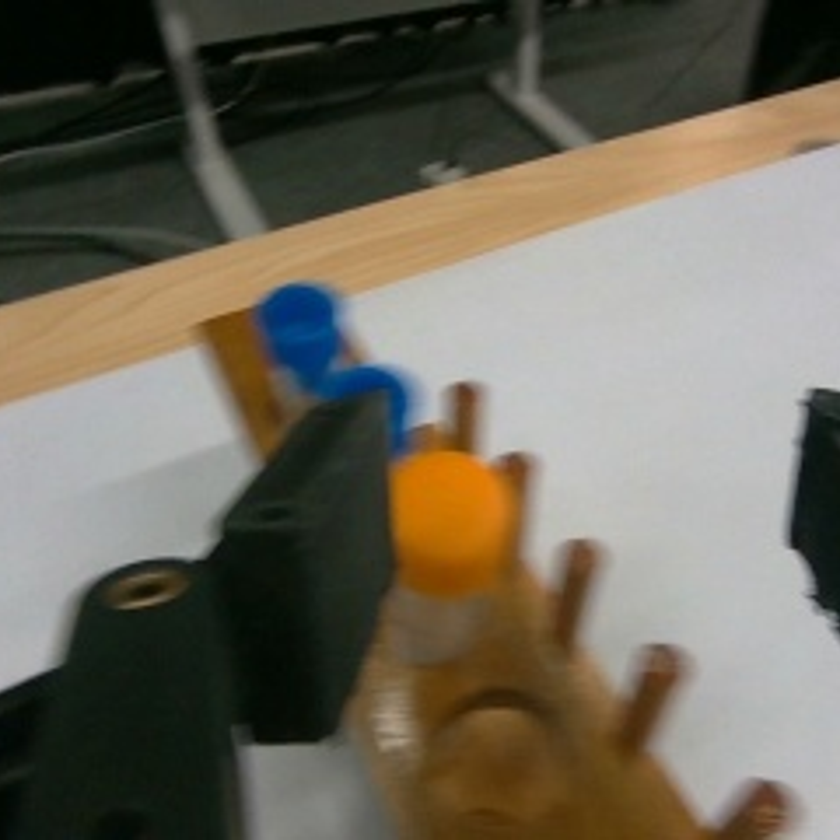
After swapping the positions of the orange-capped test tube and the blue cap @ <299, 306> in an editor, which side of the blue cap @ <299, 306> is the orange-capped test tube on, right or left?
left

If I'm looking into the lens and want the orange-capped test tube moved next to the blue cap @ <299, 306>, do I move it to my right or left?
right

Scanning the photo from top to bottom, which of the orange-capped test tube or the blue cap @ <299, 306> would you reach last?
the orange-capped test tube

